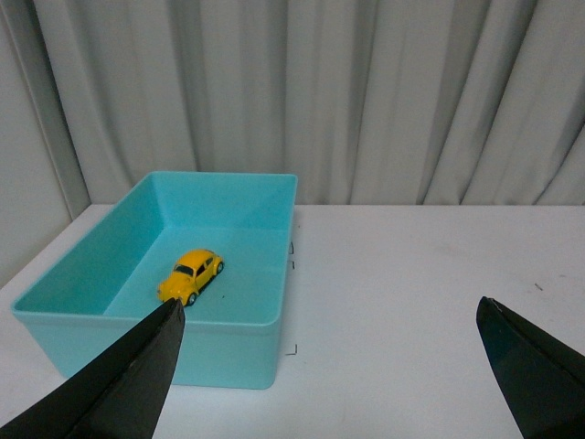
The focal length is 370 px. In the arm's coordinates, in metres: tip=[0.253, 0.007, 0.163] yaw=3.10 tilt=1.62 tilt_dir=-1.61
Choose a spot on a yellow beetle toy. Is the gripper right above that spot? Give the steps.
Yellow beetle toy: pixel (190, 275)
Going straight down, the gripper lands: below the picture
Gap right in the picture: about -0.127 m
Gap up in the picture: about 0.279 m
Picture right, in the arm's axes = (cos(yaw), sin(yaw)) = (cos(3.10), sin(3.10)) = (-0.999, 0.042)
Picture up, in the arm's axes = (-sin(yaw), cos(yaw)) = (-0.042, -0.999)
Move = gap right * picture right + gap up * picture up = -0.127 * (-0.999, 0.042) + 0.279 * (-0.042, -0.999) = (0.115, -0.284) m
Target = tip + move = (0.253, 0.007) + (0.115, -0.284) = (0.368, -0.277) m
Distance to move = sqrt(0.115^2 + (-0.284)^2) = 0.306 m
Lined up (within 0.02 m)? 0.306 >= 0.02, so no
